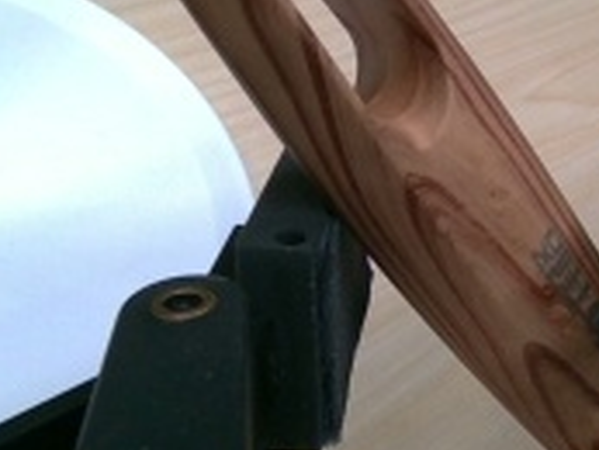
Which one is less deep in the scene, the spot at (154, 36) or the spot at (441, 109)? The spot at (441, 109).
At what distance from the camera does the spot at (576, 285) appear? 9.3 cm.
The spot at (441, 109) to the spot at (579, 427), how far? 4.6 cm.
